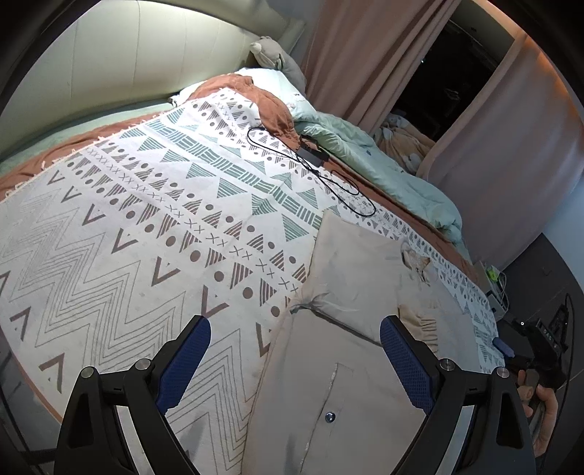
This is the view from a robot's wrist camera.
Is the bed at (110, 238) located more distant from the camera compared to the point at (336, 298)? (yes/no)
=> No
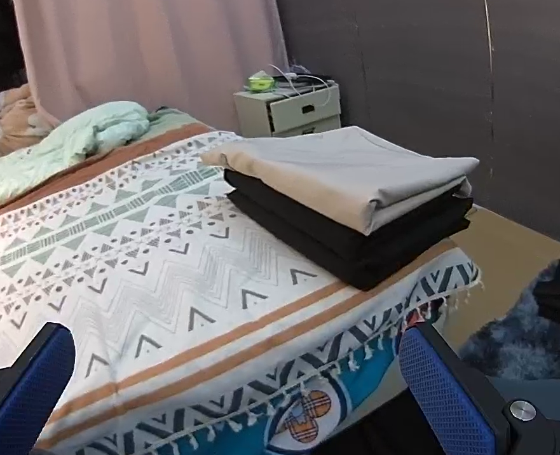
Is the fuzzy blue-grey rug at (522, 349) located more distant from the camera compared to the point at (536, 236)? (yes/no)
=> No
